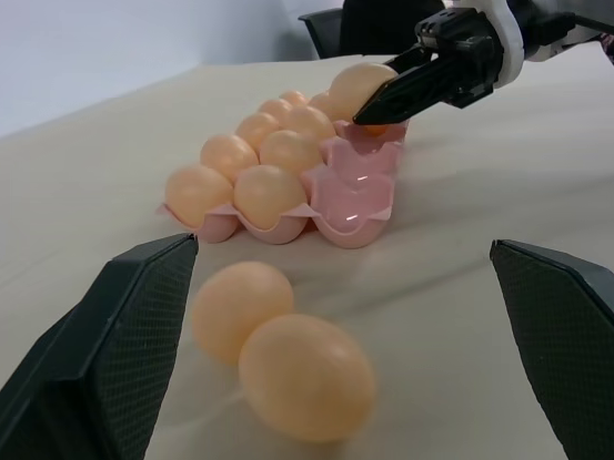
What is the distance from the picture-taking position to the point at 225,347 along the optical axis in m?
0.160

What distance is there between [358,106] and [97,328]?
26.4 centimetres

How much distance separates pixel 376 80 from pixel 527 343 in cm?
23.9

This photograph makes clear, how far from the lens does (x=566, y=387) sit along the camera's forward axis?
0.073m

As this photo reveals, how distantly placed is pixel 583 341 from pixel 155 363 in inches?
2.81

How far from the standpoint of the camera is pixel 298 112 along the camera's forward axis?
0.310 metres

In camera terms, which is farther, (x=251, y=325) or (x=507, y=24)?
(x=507, y=24)

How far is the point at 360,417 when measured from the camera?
0.428ft

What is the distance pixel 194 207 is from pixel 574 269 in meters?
0.214

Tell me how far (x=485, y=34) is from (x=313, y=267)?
0.565 feet

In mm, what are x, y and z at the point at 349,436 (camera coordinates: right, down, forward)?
(14, 69, 146)

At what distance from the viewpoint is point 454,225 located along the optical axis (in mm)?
255

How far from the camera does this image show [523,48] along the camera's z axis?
282mm

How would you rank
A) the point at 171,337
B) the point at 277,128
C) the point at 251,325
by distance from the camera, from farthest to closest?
the point at 277,128, the point at 251,325, the point at 171,337

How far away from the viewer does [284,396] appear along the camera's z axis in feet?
0.425

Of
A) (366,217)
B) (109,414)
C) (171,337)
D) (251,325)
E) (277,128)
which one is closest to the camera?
(109,414)

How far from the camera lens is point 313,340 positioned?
13.3 cm

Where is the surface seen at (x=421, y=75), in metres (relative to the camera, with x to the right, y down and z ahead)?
(0.069, -0.094, 0.262)

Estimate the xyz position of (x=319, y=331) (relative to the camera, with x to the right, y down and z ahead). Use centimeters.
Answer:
(0.4, 3.2, 13.6)

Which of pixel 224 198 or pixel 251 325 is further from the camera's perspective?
pixel 224 198

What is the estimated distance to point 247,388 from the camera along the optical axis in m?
0.138

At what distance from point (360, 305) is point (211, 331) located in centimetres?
7.5

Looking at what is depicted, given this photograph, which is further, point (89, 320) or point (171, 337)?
point (171, 337)
